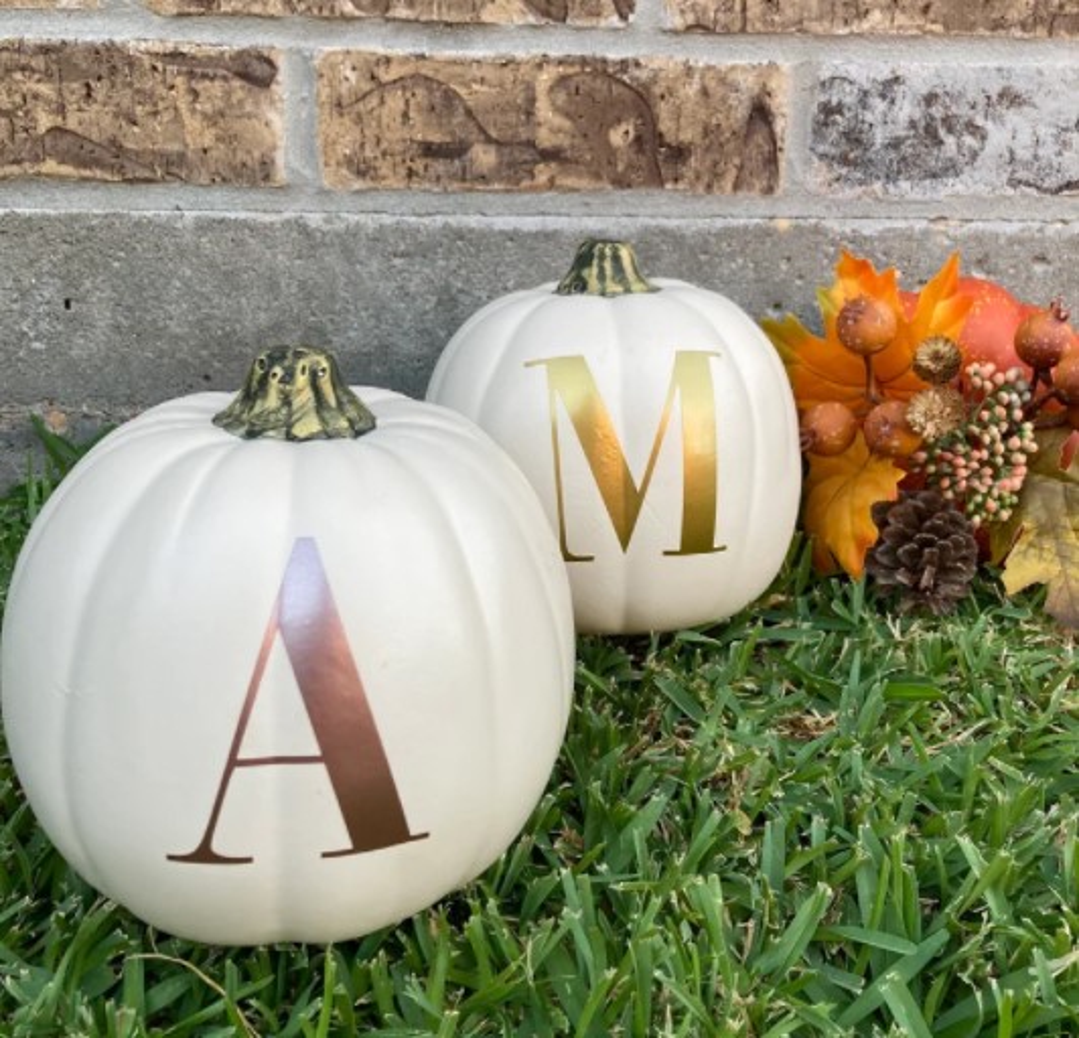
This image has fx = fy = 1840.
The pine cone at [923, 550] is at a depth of 0.766 m.
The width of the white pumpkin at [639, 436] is 0.143 m.
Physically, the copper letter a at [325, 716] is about 0.097 m in length.
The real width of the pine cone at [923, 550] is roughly 0.048 m.
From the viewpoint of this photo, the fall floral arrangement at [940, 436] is 0.764 m away.
